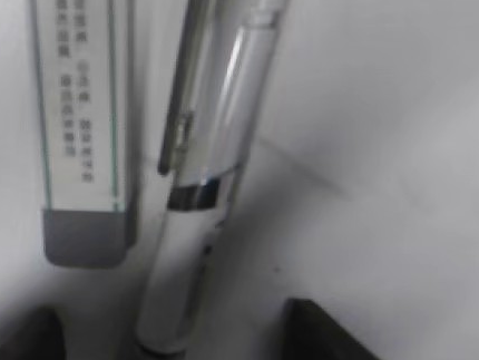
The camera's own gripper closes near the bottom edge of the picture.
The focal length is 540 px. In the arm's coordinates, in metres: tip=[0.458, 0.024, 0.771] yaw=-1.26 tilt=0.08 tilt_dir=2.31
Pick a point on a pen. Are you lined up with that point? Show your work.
Pen: at (179, 278)
Where the gripper would land: (175, 349)
Offset right in the picture ≈ 0.001 m
Offset up in the picture ≈ 0.022 m
Picture right, in the arm's axes = (cos(yaw), sin(yaw)) = (cos(-1.26), sin(-1.26)) = (0.306, -0.952)
Picture up, in the arm's axes = (-sin(yaw), cos(yaw)) = (0.952, 0.306)
Move = offset right · picture right + offset up · picture up = 0.001 · (0.306, -0.952) + 0.022 · (0.952, 0.306) = (0.021, 0.006) m
Target = tip + move = (0.458, 0.024) + (0.021, 0.006) = (0.479, 0.030) m
Length of the move = √(0.021² + 0.006²) = 0.022 m
Lined up (within 0.02 m)? 0.022 ≥ 0.02, so no
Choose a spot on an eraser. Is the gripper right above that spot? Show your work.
Eraser: at (81, 122)
Where the gripper would land: (175, 349)
Offset right in the picture ≈ -0.015 m
Offset up in the picture ≈ 0.053 m
Picture right, in the arm's axes = (cos(yaw), sin(yaw)) = (cos(-1.26), sin(-1.26)) = (0.306, -0.952)
Picture up, in the arm's axes = (-sin(yaw), cos(yaw)) = (0.952, 0.306)
Move = offset right · picture right + offset up · picture up = -0.015 · (0.306, -0.952) + 0.053 · (0.952, 0.306) = (0.046, 0.030) m
Target = tip + move = (0.458, 0.024) + (0.046, 0.030) = (0.504, 0.054) m
Length of the move = √(0.046² + 0.030²) = 0.055 m
Lined up (within 0.02 m)? 0.055 ≥ 0.02, so no
